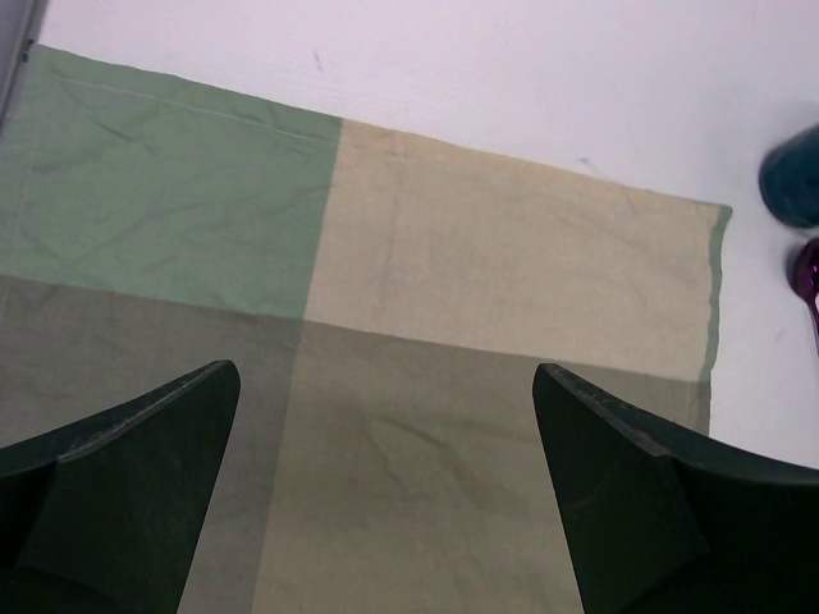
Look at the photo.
The placemat at column 448, row 282, when compared with the mug at column 794, row 179 in the photo, sits on the left.
In image terms, the vertical direction the mug at column 794, row 179 must move to reach the placemat at column 448, row 282 is down.
